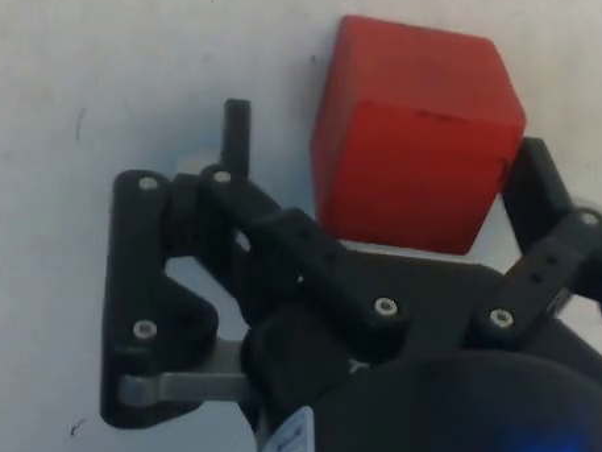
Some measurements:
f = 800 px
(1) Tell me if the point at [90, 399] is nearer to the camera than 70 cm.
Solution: Yes
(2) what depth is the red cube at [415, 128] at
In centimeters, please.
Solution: The depth is 21.2 cm.
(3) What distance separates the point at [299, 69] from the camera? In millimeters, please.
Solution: The point at [299, 69] sits about 260 mm away.
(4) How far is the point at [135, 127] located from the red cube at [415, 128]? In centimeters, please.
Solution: roughly 10.6 cm
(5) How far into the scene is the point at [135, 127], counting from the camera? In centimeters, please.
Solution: Roughly 27.2 cm from the viewpoint.
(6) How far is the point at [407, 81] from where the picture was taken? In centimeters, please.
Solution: The point at [407, 81] sits about 21.9 cm away.
